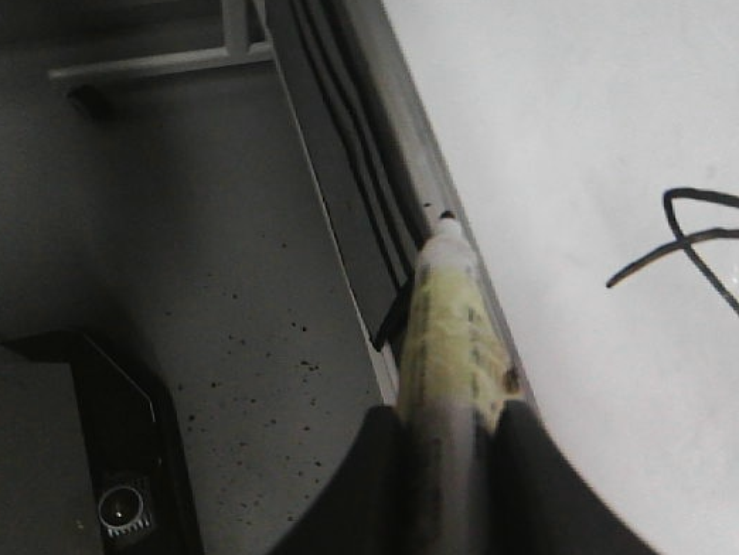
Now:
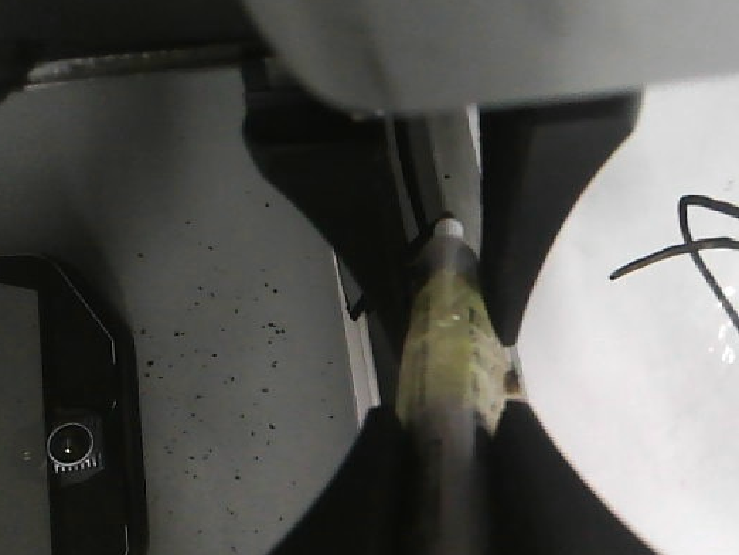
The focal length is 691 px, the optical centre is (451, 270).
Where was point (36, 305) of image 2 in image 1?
[70, 377]
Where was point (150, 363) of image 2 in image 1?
[192, 417]
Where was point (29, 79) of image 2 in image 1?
moved
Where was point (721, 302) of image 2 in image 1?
[724, 297]
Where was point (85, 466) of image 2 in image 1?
[138, 527]
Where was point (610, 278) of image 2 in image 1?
[607, 286]
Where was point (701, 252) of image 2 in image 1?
[695, 247]
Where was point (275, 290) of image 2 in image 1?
[304, 329]
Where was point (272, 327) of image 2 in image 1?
[305, 365]
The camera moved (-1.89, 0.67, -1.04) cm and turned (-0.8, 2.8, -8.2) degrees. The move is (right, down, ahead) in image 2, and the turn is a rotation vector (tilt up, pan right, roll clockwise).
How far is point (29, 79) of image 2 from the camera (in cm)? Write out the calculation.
Match in image 1: it moved, so can't triangulate
Depth ≈ 11.8 cm
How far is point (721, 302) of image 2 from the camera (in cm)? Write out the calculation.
Match in image 1: (724, 297)
Lens distortion: small
With the camera's turn undone = (724, 297) rotated by (0.8, -2.8, 8.2) degrees = (680, 323)
Shift in x = 680 - 721 = -41 px
Pixels from centre = 680 - 451 = 229 px
Depth = (focal length × move right - pixels from centre × move ahead) / shift = (691 × (-1.89) - 229 × (-1.04)) / (-41) = (-1305.99 - (-238.16)) / (-41) = -1067.83 / (-41) = 26.0 cm
